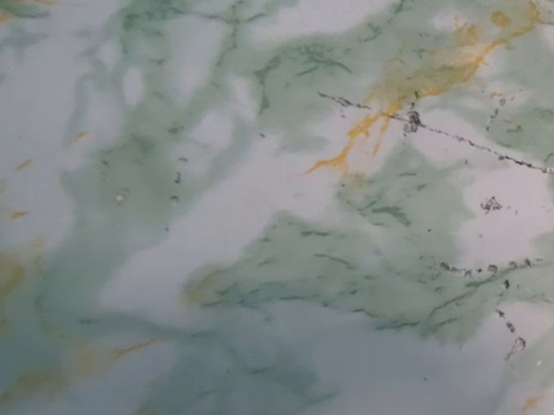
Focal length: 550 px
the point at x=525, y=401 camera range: 0.124 m
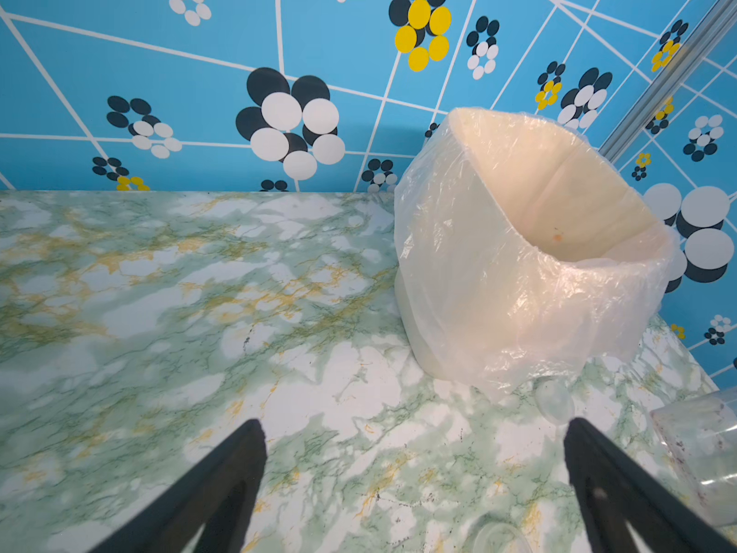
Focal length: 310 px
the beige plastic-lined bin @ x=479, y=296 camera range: 0.233 m
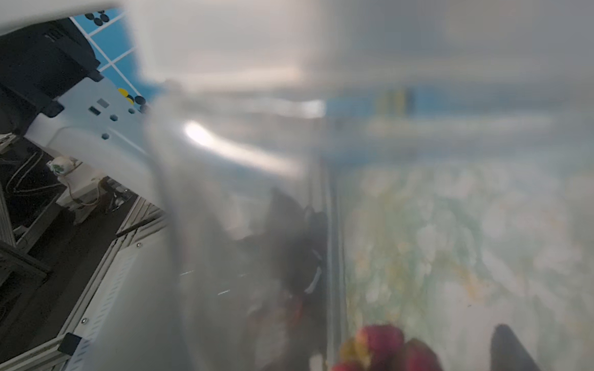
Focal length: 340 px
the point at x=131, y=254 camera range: 0.852 m
